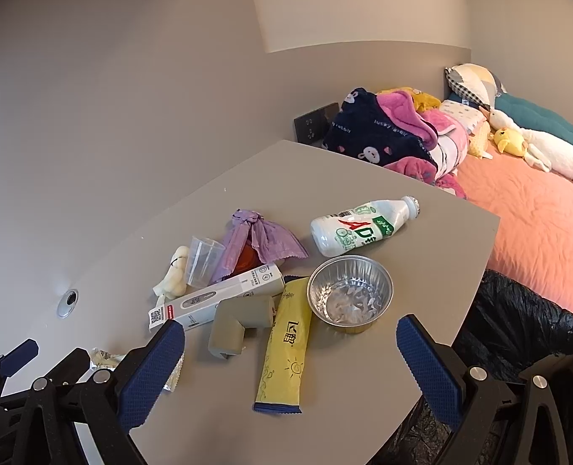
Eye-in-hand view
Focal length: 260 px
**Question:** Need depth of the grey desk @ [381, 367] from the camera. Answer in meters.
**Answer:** Roughly 0.202 meters.

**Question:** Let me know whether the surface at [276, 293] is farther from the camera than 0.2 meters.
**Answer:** Yes.

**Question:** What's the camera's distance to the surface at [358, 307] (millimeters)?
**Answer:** Roughly 252 millimeters.

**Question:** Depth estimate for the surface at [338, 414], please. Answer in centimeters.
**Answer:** Roughly 17.9 centimeters.

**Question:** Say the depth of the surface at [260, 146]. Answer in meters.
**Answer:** Roughly 0.559 meters.

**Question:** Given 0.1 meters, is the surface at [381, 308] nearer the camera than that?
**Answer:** No.

